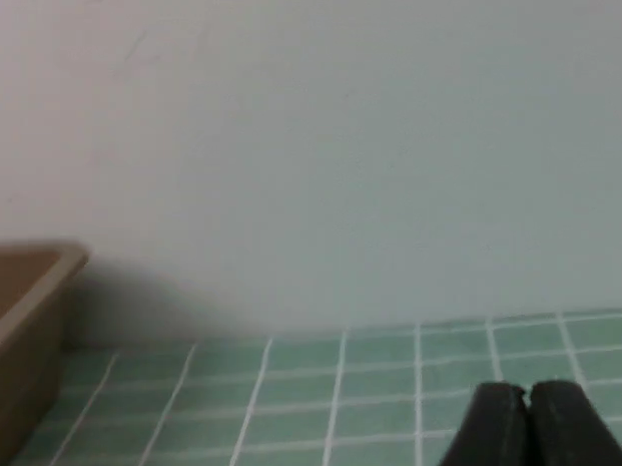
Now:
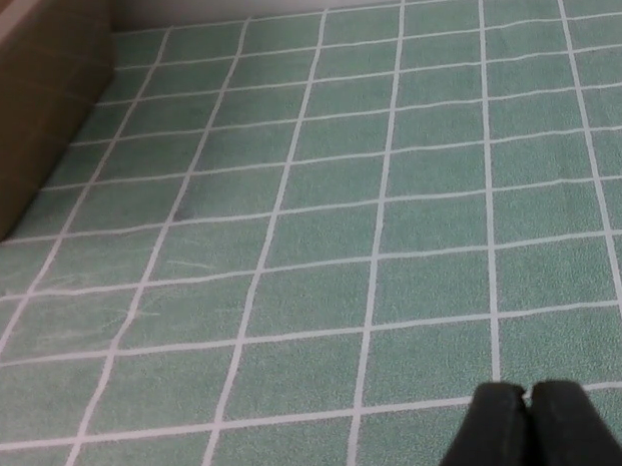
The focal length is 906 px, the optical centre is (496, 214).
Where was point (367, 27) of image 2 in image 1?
[309, 355]
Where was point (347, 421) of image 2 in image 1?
out of view
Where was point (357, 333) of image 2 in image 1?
out of view
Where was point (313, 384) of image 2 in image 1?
out of view
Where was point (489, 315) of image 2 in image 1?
out of view
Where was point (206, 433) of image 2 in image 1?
out of view
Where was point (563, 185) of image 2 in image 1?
out of view
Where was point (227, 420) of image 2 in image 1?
out of view
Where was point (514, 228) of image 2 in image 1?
out of view
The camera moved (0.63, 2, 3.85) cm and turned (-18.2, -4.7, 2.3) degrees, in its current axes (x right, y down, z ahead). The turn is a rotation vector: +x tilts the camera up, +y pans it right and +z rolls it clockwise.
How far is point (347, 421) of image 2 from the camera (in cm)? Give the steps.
In image 1: out of view, so can't triangulate
Depth ≈ 30.8 cm
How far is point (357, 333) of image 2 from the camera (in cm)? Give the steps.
In image 1: out of view, so can't triangulate
Depth ≈ 34.0 cm
